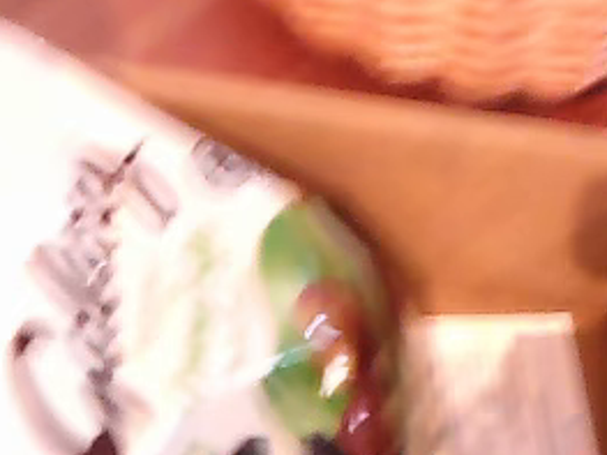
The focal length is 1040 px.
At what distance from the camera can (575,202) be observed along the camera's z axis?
256 millimetres

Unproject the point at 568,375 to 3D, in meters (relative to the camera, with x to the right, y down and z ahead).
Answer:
(0.069, 0.039, 0.278)

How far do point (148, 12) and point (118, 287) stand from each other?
0.604 ft

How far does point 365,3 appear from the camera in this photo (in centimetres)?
30.3

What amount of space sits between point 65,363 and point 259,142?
9.4cm

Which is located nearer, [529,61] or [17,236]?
[17,236]

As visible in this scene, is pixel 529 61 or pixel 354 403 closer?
pixel 354 403

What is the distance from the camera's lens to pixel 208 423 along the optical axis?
206 mm

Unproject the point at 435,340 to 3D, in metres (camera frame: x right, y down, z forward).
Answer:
(0.035, 0.031, 0.283)

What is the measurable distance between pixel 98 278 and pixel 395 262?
108 millimetres

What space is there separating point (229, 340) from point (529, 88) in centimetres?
14.7

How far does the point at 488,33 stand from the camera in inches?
11.55

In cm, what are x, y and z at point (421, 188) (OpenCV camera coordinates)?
(3.0, -1.0, 26.8)

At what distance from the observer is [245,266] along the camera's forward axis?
22.7cm

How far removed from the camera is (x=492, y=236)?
0.274 meters

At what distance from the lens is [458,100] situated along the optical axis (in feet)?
1.101

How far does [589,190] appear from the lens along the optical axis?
25.2 cm

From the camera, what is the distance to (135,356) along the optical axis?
0.205 meters

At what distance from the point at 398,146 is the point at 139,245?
7.4 cm

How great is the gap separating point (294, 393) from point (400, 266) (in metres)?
0.085

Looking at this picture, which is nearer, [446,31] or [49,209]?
[49,209]
